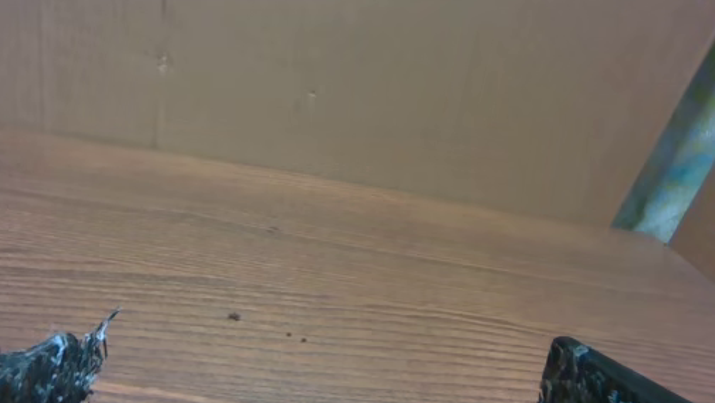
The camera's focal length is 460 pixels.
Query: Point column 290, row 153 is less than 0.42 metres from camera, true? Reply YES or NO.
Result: NO
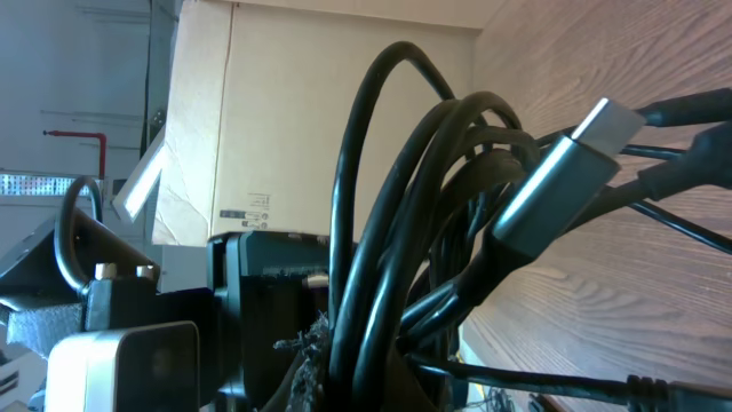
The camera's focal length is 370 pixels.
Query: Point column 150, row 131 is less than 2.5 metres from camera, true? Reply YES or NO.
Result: NO
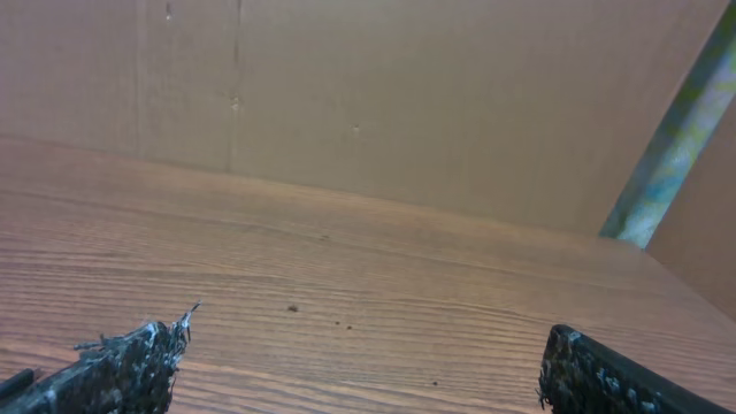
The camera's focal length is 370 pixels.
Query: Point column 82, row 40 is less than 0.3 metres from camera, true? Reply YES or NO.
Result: NO
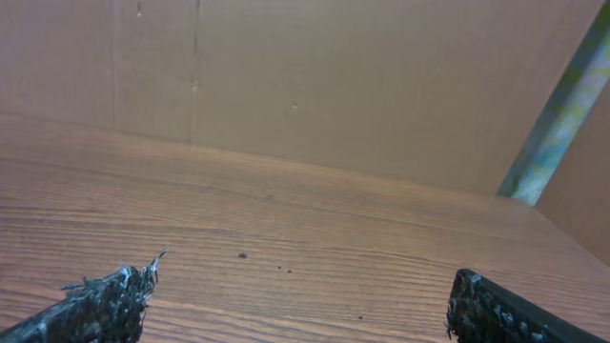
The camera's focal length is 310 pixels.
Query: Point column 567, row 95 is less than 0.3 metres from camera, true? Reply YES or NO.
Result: NO
